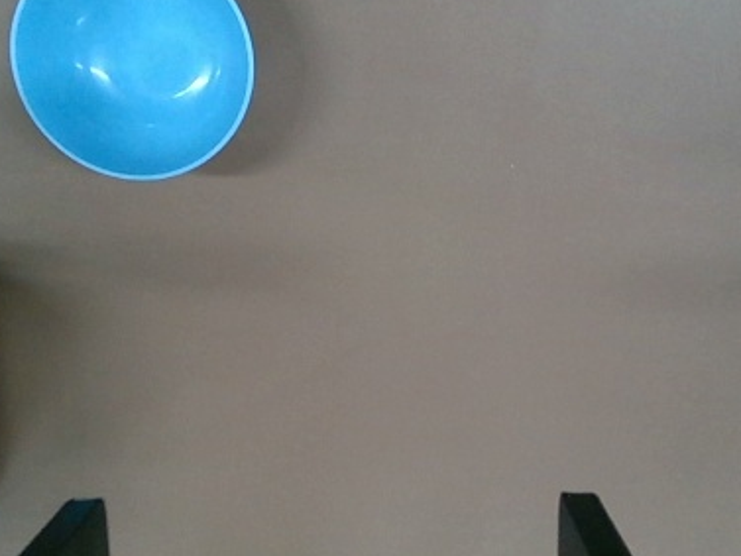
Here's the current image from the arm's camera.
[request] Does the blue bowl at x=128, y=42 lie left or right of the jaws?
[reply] left
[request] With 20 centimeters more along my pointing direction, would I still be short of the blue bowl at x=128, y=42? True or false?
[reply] true
